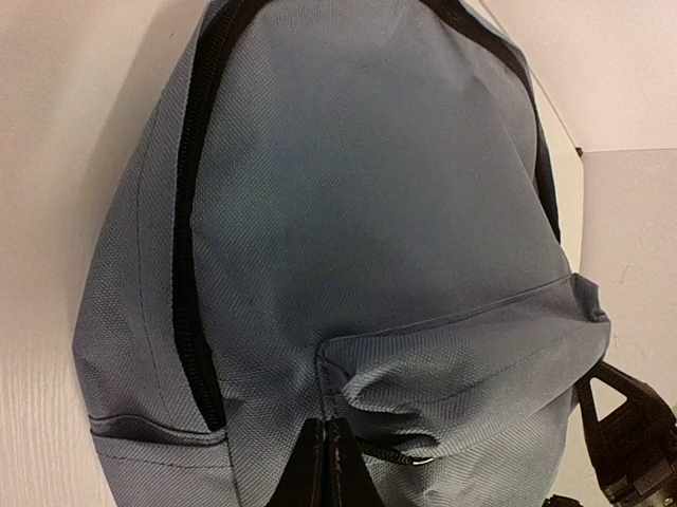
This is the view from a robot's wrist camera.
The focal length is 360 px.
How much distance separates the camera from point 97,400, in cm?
I'd say 11.0cm.
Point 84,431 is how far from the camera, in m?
I'd estimate 0.131m.
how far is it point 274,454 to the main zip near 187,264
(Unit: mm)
72mm or so.
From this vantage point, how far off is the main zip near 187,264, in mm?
It's 121mm away.
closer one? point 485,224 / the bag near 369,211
Looks like the bag near 369,211.
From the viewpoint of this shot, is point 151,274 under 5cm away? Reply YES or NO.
NO
